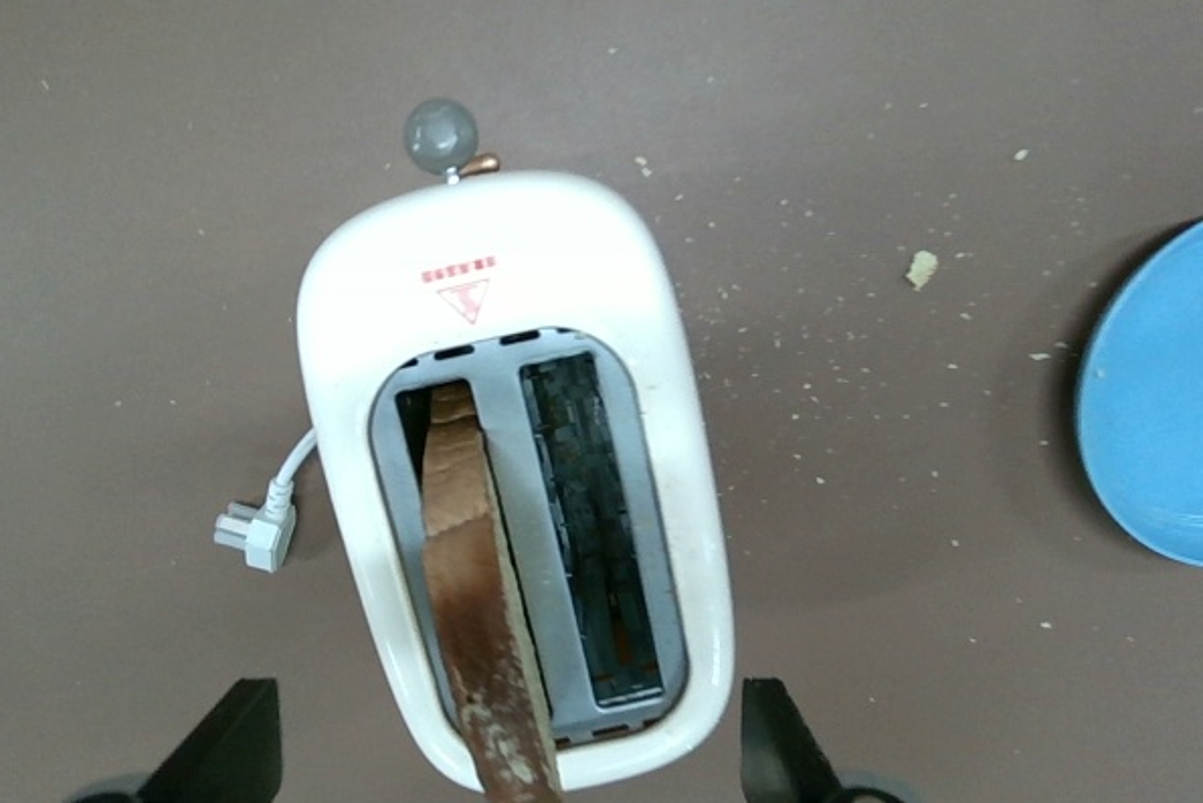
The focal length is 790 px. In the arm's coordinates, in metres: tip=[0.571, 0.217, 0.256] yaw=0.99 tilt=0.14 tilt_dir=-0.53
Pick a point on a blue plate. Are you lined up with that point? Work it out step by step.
Blue plate: at (1143, 369)
Where the gripper would land: (520, 619)
Error right in the picture: about 0.327 m
Error up in the picture: about 0.015 m
Picture right, in the arm's axes = (cos(yaw), sin(yaw)) = (cos(0.99), sin(0.99)) = (0.549, 0.836)
Picture up, in the arm's axes = (-sin(yaw), cos(yaw)) = (-0.836, 0.549)
Move = error right * picture right + error up * picture up = 0.327 * (0.549, 0.836) + 0.015 * (-0.836, 0.549) = (0.167, 0.282) m
New position = tip + move = (0.571, 0.217) + (0.167, 0.282) = (0.738, 0.499) m
Distance to move = sqrt(0.167^2 + 0.282^2) = 0.328 m
Lined up (within 0.02 m)? 0.328 >= 0.02, so no
